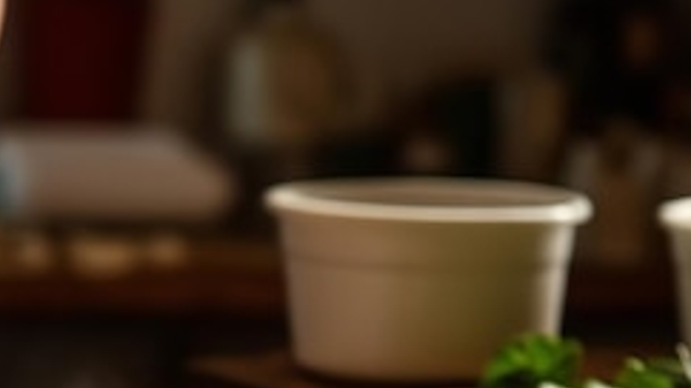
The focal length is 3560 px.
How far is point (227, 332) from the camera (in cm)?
238.0
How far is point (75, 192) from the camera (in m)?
2.440
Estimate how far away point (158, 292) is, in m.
2.335
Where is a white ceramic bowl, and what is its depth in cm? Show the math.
Location: (421, 272)
Edge pixels: (286, 286), (569, 255)
Size in the image = sqrt((569 - 286)^2 + (286 - 255)^2) = 285 px
Actual size ≈ 13.2 cm
Distance from the camera = focal length * actual size / size in the image = 3560 * 13.2 / 285 = 164.9 cm
